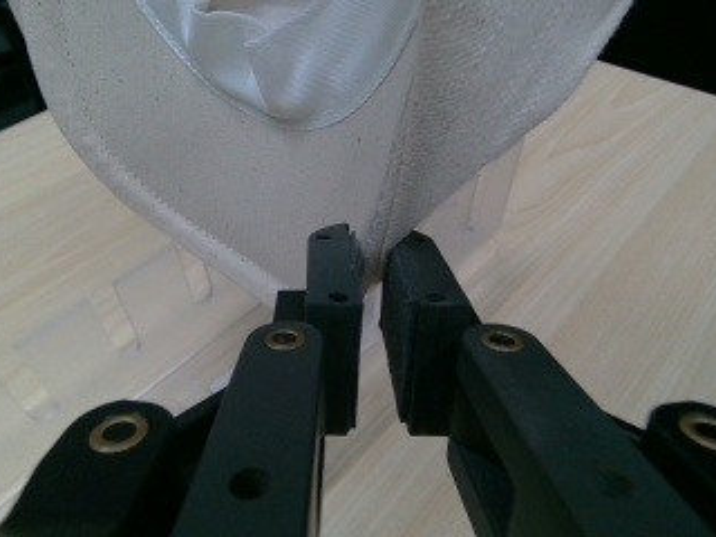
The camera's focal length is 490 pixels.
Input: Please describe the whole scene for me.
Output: Two black gripper fingers reach up from the bottom of the photo and meet at the lower edge of a pale fabric item with a shiny, light lining patch. Behind it, a clear piece with slots rests on a light surface with a wood grain. The upper corners of the photo are dark.
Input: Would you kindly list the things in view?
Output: Black gripper, pale fabric item, clear slotted piece, light surface
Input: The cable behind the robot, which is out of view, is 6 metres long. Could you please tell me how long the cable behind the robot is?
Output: The cable behind the robot is 6 metres long.
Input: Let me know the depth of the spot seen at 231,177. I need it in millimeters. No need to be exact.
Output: 165 millimeters
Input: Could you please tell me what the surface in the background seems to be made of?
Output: Light wood or wood-look material
